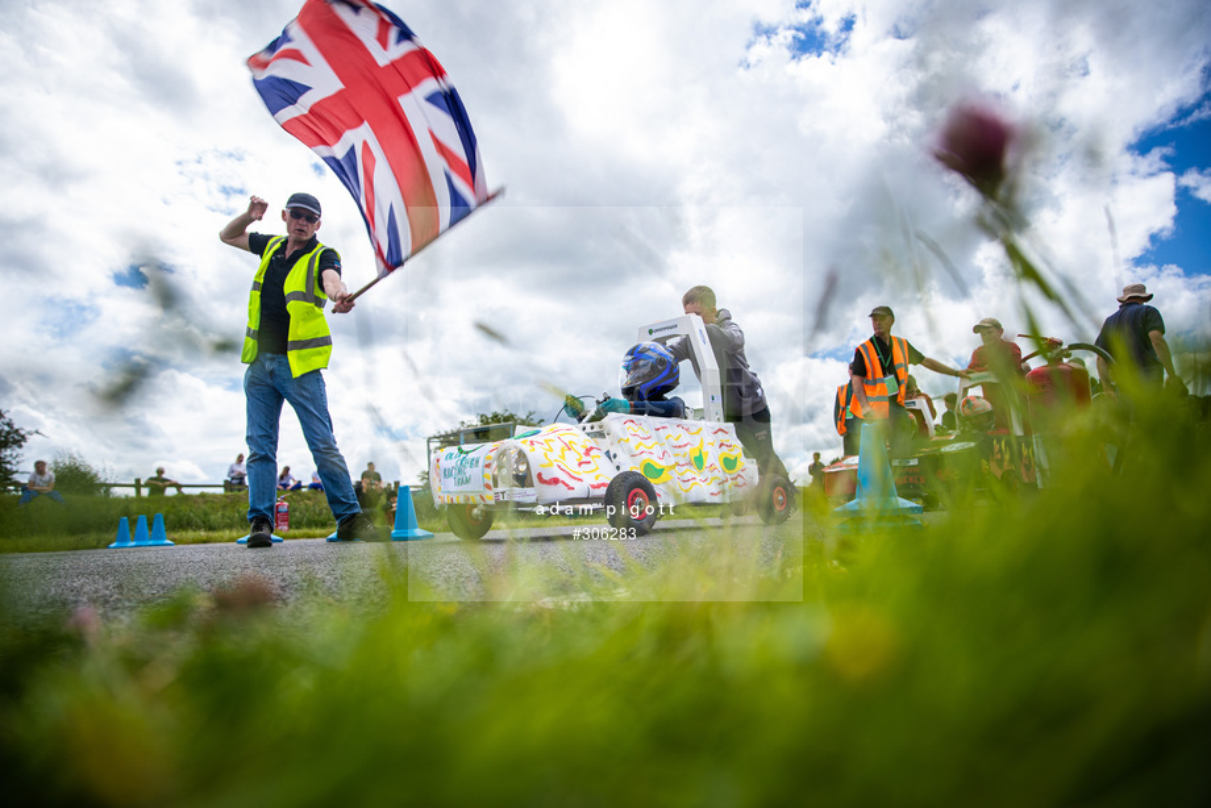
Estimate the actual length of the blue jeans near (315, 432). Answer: 94 cm
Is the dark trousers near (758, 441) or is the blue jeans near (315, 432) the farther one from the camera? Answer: The dark trousers
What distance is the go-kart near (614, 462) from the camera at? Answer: 452 cm
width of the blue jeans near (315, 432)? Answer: 44 cm
